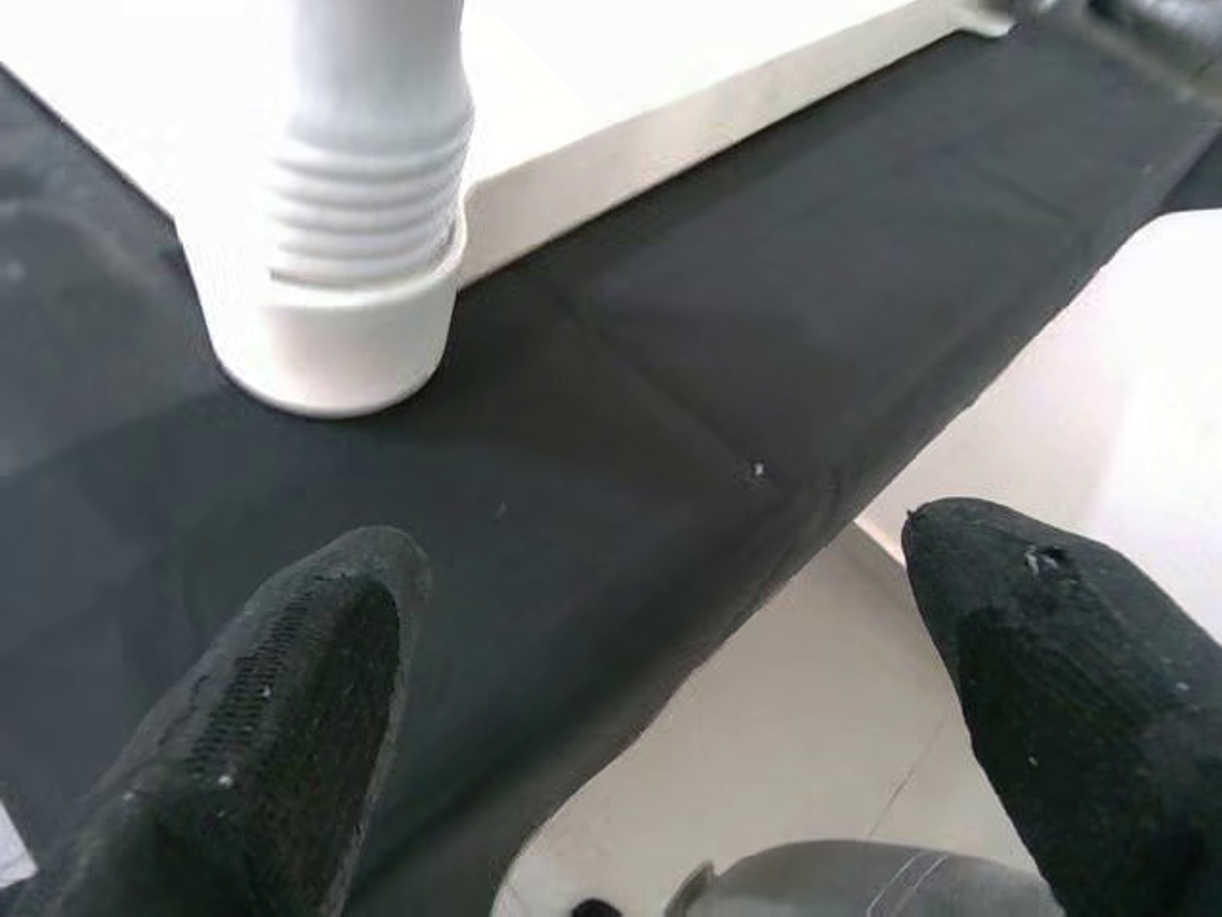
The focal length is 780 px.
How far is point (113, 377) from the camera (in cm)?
17.9
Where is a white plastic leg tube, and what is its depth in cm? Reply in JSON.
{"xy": [325, 247], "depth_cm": 14.9}
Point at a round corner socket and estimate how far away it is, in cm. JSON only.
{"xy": [316, 352], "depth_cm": 17.2}
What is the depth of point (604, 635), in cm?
18.2
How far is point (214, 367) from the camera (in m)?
0.19
